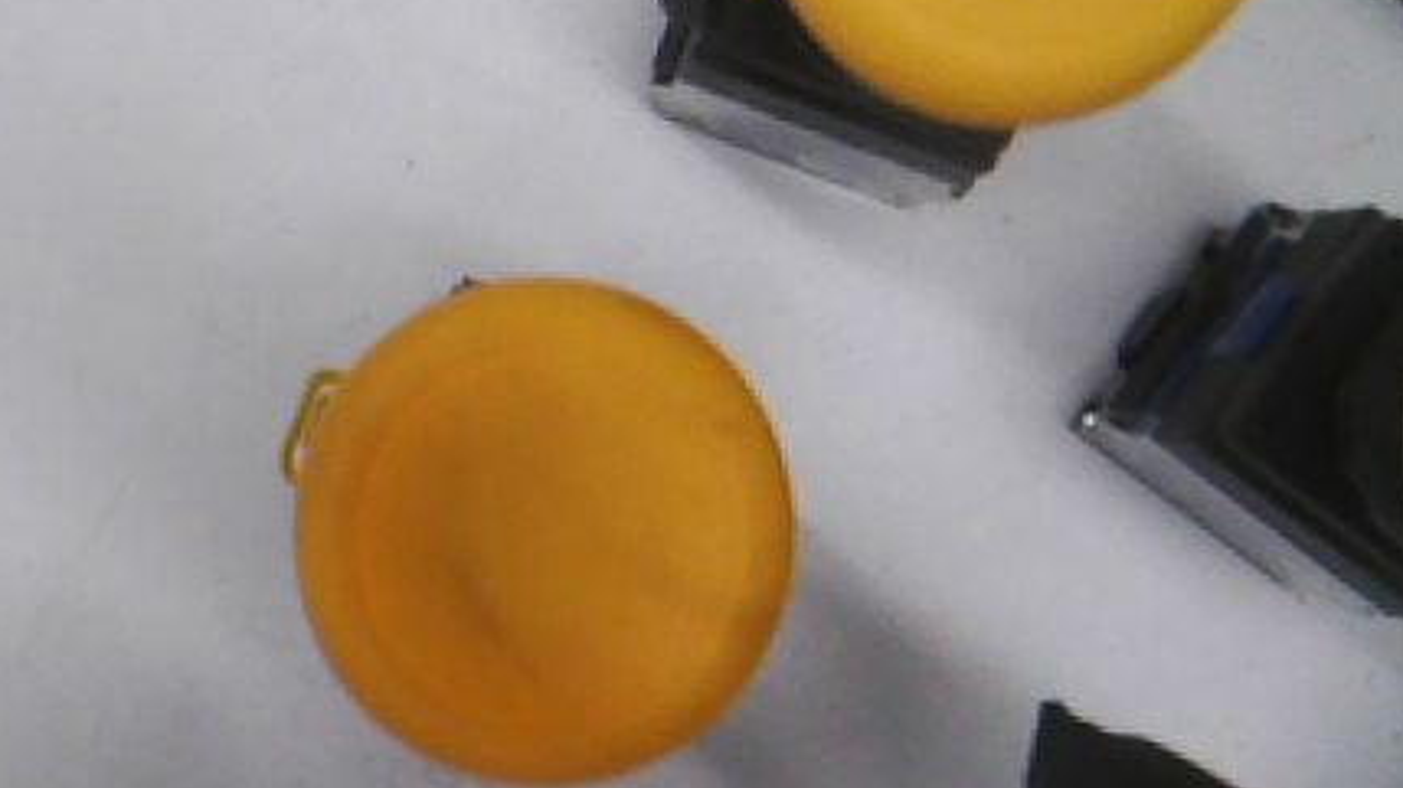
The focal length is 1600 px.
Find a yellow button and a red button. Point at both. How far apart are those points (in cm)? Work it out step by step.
Yellow button: at (544, 528), depth ≈ 11.9 cm
Red button: at (1362, 423), depth ≈ 14.1 cm
Difference across the image ≈ 7.3 cm
Depth difference = 14.1 - 11.9 = 2.2 cm
Total distance = √(difference across the image² + depth difference²) = √(7.3² + 2.2²) = 7.6 cm
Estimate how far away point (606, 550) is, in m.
0.12
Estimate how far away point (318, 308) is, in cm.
19.2
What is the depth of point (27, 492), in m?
0.19
